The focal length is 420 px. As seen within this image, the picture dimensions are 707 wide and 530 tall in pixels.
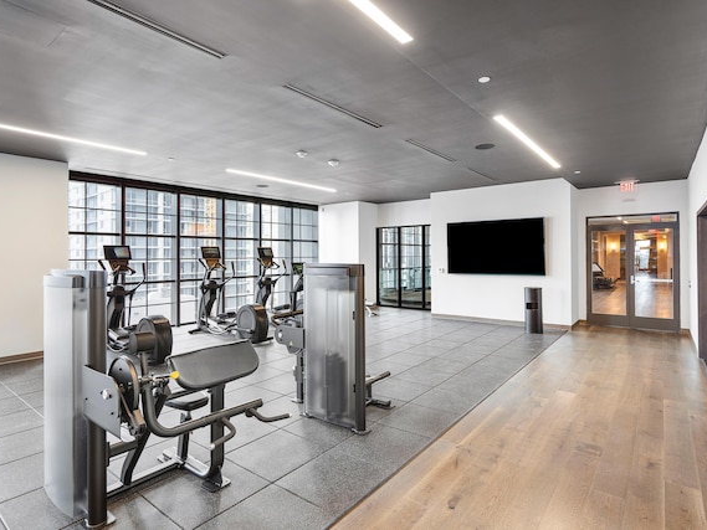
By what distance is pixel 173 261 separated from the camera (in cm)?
876

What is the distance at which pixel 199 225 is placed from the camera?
9.30m

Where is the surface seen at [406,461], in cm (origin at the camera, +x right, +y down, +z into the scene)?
(38, 139, 295)

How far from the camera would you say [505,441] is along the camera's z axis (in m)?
3.26

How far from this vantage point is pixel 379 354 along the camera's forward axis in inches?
243

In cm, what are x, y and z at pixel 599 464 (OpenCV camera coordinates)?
(172, 140, 287)

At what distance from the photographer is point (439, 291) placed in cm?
960

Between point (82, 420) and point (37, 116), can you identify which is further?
point (37, 116)

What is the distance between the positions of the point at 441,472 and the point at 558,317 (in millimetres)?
6193

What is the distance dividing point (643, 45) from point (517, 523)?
3312mm

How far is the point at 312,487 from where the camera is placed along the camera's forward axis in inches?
104

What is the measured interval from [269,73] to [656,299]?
8.12m

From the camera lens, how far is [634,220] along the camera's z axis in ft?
26.4

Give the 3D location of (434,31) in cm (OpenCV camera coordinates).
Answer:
(55, -159, 281)

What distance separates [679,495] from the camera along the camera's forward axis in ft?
8.13

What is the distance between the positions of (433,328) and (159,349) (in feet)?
16.4

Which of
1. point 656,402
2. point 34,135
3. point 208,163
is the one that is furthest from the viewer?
point 208,163

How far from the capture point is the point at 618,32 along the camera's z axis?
2.82 meters

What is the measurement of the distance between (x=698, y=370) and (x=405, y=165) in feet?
16.0

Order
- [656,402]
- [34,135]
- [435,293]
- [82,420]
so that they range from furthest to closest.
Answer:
[435,293]
[34,135]
[656,402]
[82,420]

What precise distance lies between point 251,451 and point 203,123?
354 centimetres

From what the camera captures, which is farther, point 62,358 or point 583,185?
point 583,185

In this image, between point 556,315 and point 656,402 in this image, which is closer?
point 656,402
